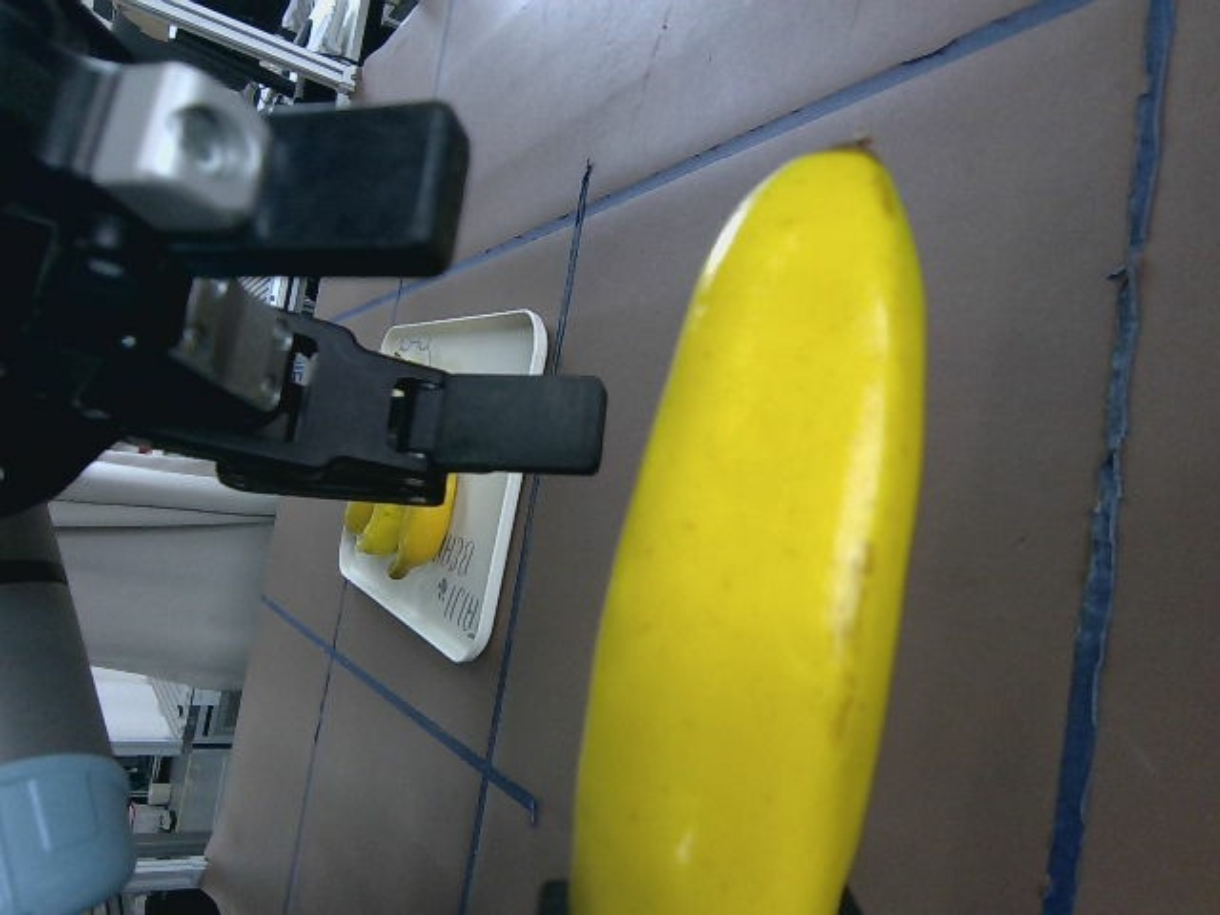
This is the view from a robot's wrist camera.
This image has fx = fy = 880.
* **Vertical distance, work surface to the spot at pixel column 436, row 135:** 10 inches
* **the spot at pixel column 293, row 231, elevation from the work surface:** 10 inches
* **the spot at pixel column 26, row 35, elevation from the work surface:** 12 inches
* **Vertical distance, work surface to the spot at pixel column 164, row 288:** 11 inches
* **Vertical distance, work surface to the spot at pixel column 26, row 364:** 12 inches
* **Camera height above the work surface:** 11 inches
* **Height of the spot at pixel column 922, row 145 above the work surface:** 0 inches
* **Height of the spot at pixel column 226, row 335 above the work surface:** 10 inches
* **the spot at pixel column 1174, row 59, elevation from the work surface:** 0 inches
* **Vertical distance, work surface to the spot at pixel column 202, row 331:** 10 inches
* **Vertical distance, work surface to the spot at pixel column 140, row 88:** 11 inches
